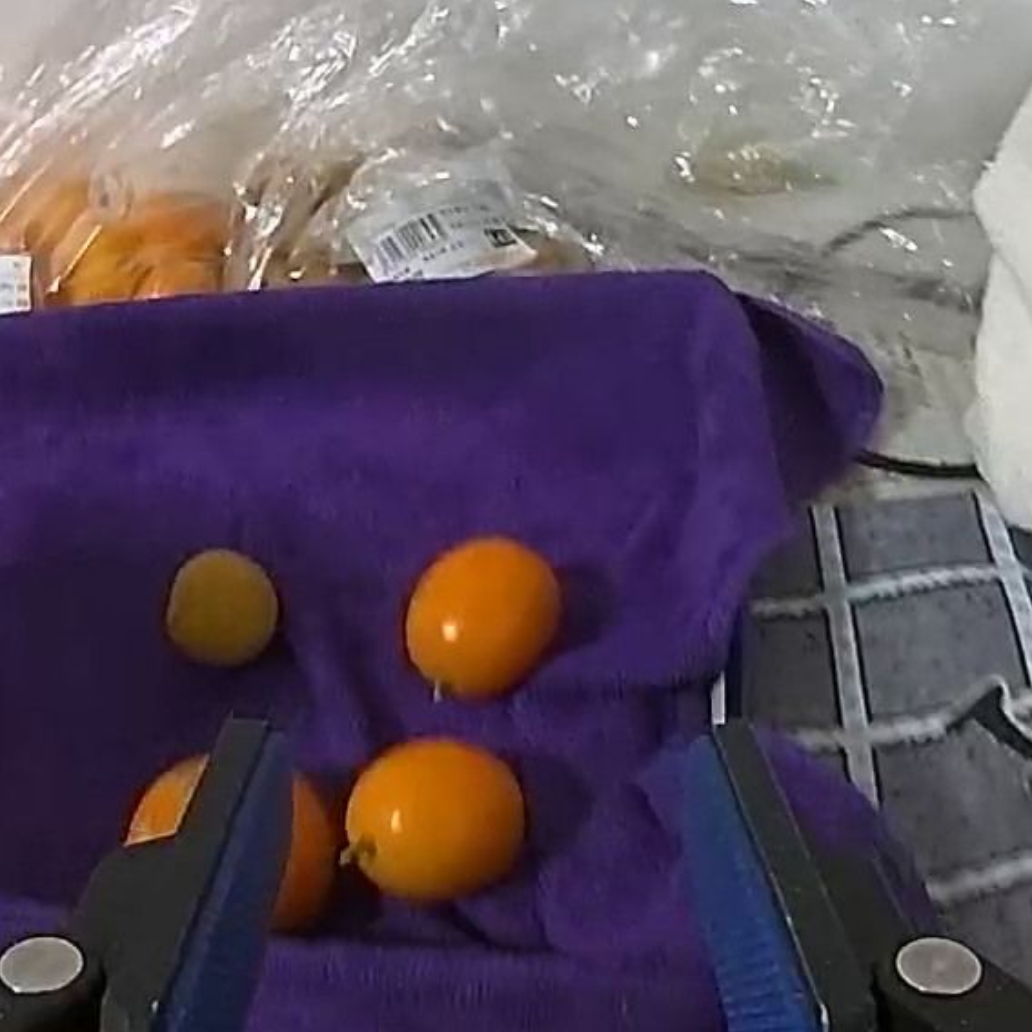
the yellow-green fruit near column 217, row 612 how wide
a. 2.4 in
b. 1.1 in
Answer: b.
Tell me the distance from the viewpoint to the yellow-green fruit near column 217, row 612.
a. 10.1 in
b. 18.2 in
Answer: a.
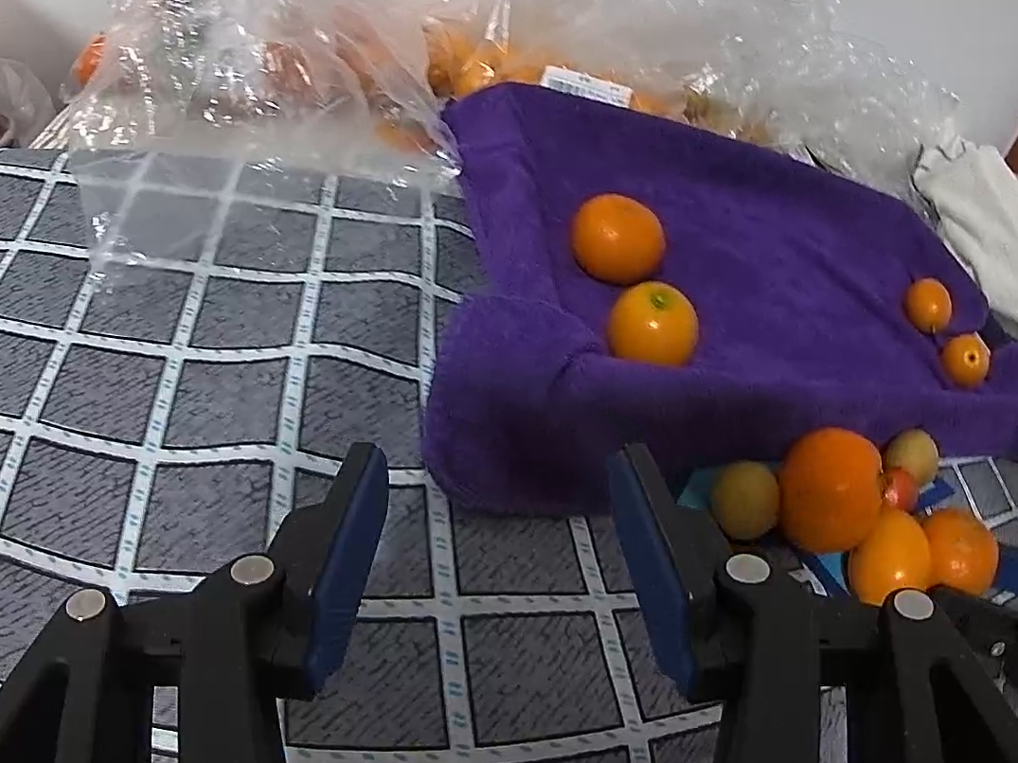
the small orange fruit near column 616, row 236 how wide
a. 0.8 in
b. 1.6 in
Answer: b.
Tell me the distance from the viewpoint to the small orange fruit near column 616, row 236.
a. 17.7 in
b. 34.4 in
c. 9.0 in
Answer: c.
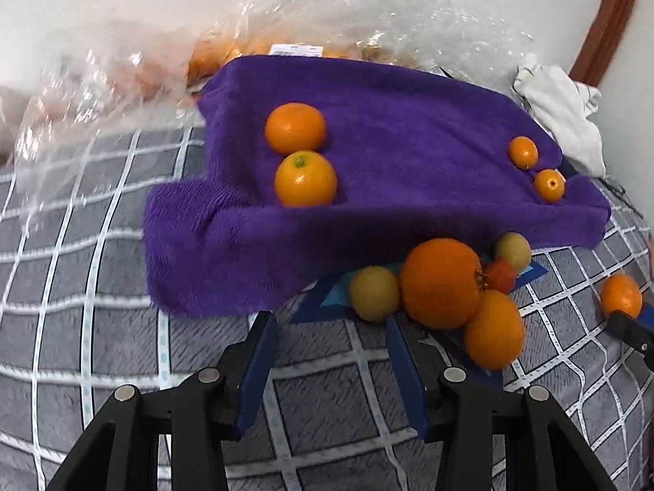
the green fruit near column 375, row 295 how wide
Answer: 0.9 in
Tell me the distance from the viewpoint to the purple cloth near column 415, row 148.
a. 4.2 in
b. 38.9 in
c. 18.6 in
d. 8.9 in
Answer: d.
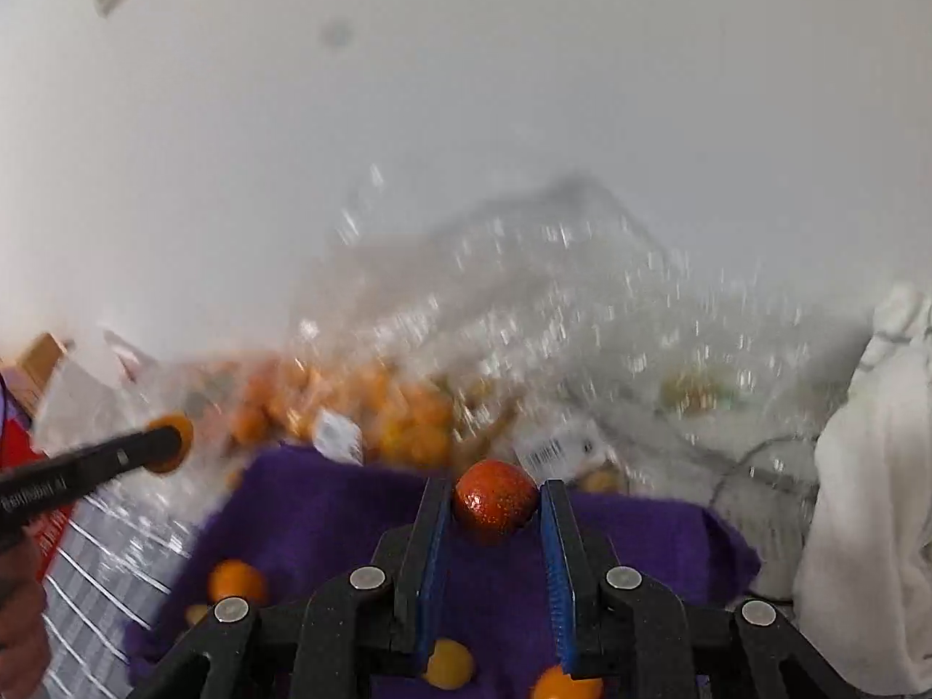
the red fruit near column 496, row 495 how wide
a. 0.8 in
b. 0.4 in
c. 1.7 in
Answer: a.
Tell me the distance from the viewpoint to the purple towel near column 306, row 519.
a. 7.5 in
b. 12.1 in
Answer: b.
